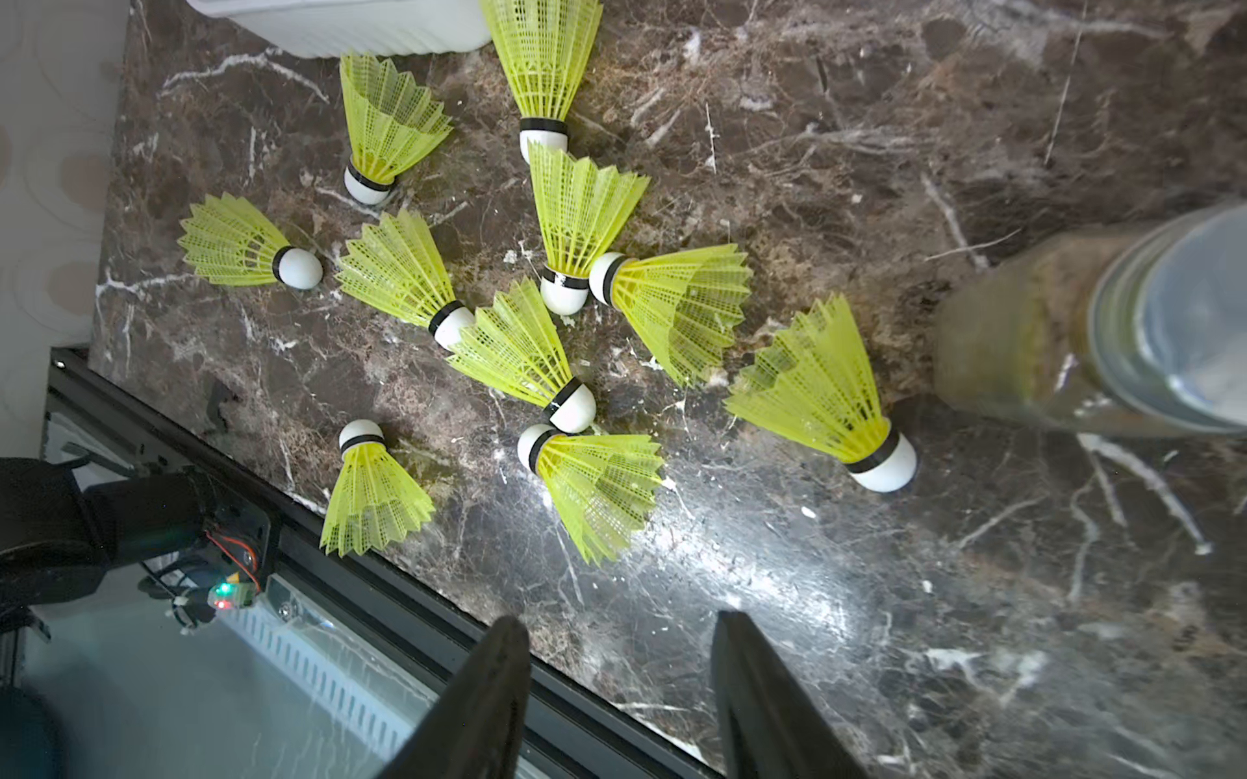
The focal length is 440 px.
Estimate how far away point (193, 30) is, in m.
0.39
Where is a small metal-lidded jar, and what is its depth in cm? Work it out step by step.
Location: (1080, 350)
Endpoints: (1090, 230), (1090, 433)
Size in the image = 433 - 230 = 203 px
Physical size ≈ 4.9 cm
Depth = focal length * physical size / size in the image = 440 * 4.9 / 203 = 10.6 cm
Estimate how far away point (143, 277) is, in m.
0.43
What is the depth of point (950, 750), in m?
0.20
